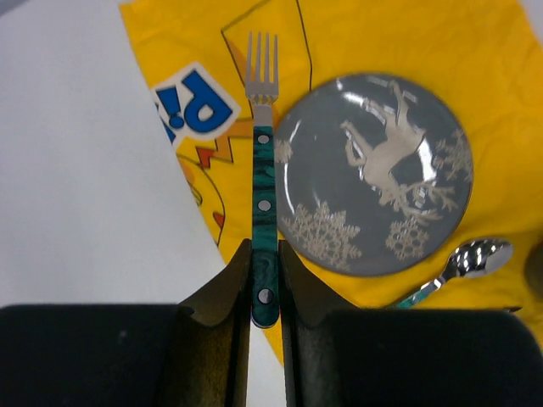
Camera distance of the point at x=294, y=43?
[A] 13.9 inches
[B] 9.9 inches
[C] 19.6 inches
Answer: [A]
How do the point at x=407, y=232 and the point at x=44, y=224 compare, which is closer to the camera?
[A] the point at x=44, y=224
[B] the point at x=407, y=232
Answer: [B]
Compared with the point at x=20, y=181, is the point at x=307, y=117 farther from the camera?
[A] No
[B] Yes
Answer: [A]
